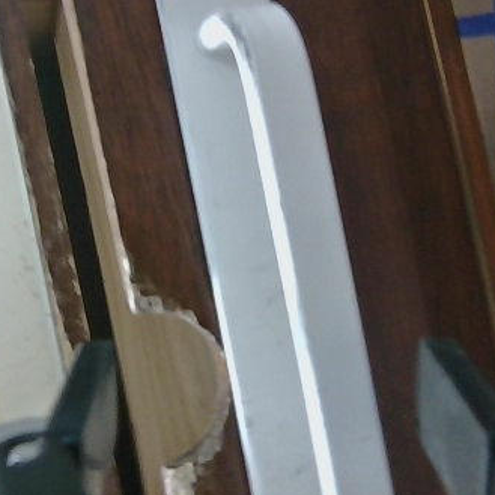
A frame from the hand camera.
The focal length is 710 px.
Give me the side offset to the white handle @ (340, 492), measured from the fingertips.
right 1.5 cm

